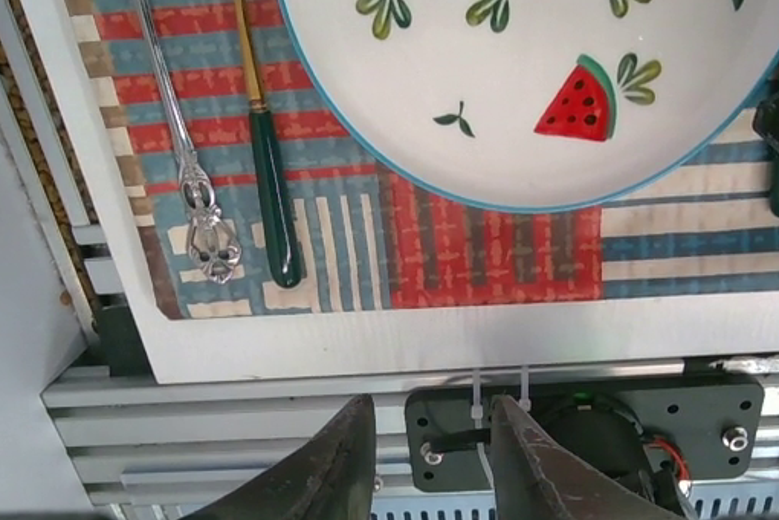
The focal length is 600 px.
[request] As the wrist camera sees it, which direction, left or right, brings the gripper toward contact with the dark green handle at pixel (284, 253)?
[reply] left
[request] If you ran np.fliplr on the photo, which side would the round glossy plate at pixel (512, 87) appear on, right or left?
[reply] left
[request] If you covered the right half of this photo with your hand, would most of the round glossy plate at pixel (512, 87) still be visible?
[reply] no
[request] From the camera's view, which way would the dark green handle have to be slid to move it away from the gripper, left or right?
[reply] left
